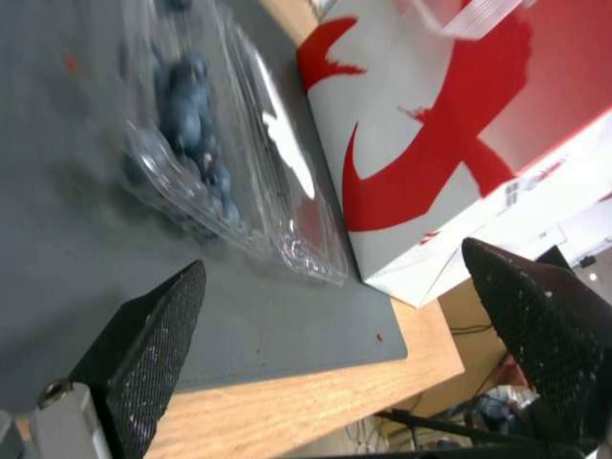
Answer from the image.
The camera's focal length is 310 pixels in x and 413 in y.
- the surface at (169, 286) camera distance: 0.10 meters
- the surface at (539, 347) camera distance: 0.09 meters
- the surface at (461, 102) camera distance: 0.30 meters
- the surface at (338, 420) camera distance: 0.22 meters
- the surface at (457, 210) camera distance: 0.29 meters
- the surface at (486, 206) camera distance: 0.29 meters
